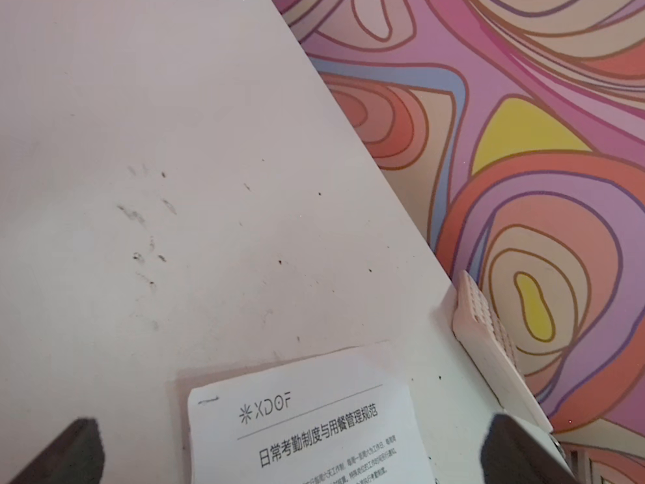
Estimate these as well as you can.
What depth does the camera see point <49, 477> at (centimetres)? 7.5 centimetres.
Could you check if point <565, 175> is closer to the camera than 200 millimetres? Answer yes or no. No.
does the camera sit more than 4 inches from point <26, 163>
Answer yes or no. Yes.
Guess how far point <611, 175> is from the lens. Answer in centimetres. 47.3 centimetres.
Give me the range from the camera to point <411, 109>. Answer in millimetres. 529 millimetres.
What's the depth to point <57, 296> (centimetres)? 20.8 centimetres.
